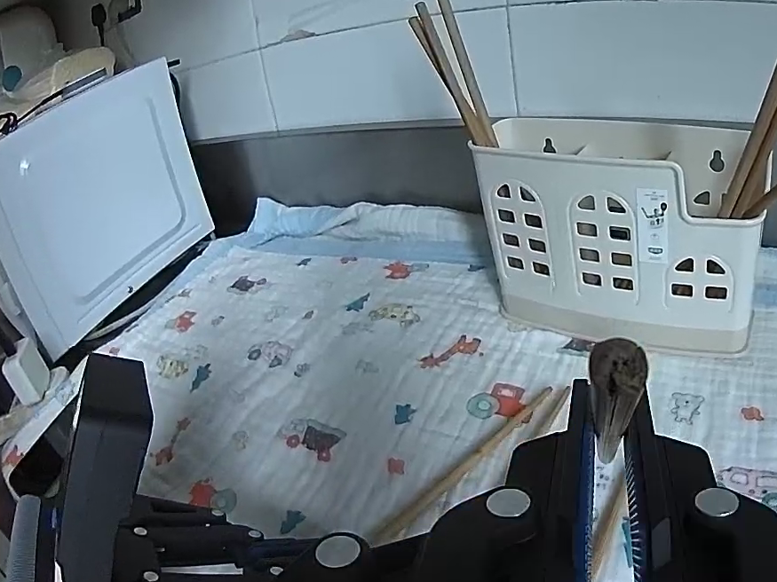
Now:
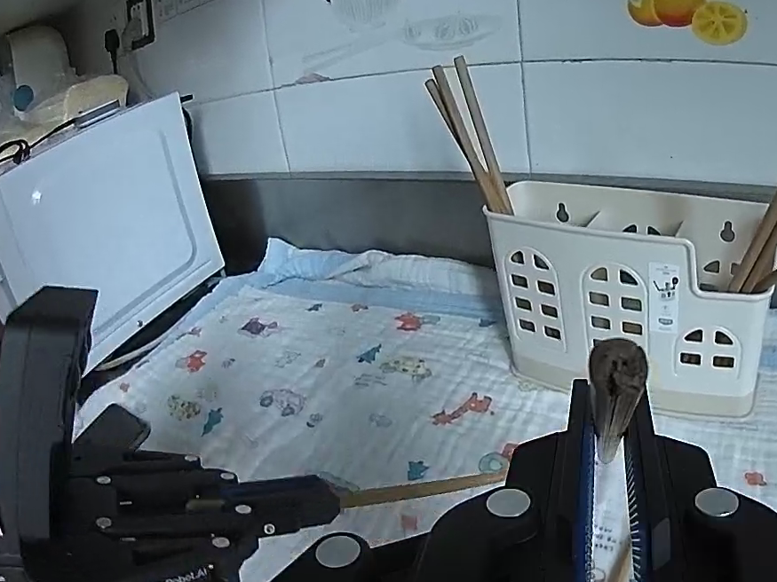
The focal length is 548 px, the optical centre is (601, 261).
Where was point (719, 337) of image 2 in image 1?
[711, 266]
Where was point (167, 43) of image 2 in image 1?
[153, 12]
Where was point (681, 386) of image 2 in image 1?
[673, 320]
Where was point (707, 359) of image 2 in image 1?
[699, 290]
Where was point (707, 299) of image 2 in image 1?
[697, 225]
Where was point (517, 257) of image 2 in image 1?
[503, 191]
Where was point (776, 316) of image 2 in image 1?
[769, 254]
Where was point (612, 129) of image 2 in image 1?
[599, 69]
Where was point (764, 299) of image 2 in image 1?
[755, 226]
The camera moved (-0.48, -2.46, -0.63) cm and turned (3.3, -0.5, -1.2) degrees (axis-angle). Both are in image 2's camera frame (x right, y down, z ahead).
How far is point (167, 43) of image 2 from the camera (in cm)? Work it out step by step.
In image 1: (153, 12)
Lens distortion: too large to triangulate
Estimated depth: about 55.4 cm
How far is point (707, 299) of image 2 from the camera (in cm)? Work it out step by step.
In image 1: (697, 225)
Lens distortion: small
Corrected for the turn = (697, 225) rotated by (-3.3, 0.5, 1.2) degrees = (702, 259)
Disparity in y = 259 - 299 = -40 px
Pixels from centre = 259 - 261 = -2 px
Depth = (focal length * move down - pixels from centre * move ahead) / disparity = (548 * (-2.46) - (-2) * (-0.63)) / (-40) = (-1348.08 - 1.26) / (-40) = -1349.34 / (-40) = 33.7 cm
